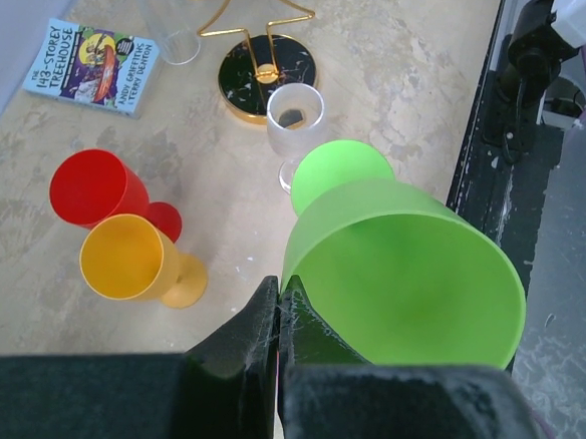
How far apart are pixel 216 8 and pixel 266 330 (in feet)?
2.333

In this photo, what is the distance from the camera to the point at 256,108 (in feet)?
1.919

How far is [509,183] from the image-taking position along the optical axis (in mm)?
539

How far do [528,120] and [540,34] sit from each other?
0.472 feet

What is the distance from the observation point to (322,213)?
5.82 inches

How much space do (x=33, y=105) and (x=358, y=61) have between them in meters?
0.530

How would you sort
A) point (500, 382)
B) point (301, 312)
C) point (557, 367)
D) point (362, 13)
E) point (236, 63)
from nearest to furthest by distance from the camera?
point (500, 382), point (301, 312), point (557, 367), point (236, 63), point (362, 13)

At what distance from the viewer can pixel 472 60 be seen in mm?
610

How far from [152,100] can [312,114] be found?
0.318 metres

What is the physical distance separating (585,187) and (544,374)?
265 mm

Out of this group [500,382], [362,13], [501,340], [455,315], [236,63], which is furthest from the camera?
[362,13]

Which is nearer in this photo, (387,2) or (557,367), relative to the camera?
(557,367)

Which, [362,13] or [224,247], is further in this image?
[362,13]

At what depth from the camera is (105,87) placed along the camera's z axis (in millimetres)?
615

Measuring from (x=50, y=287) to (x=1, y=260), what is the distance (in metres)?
0.089

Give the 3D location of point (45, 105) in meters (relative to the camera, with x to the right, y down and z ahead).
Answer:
(-0.399, -0.184, 0.634)

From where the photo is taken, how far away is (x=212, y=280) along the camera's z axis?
0.533 m

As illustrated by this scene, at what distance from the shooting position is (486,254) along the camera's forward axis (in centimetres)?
13.7

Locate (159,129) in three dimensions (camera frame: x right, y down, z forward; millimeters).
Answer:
(-207, -139, 608)

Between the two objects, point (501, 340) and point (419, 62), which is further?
point (419, 62)

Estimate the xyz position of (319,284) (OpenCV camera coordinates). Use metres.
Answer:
(0.013, 0.031, 0.189)

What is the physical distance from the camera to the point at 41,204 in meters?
0.583

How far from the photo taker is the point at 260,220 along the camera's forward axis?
0.554 meters
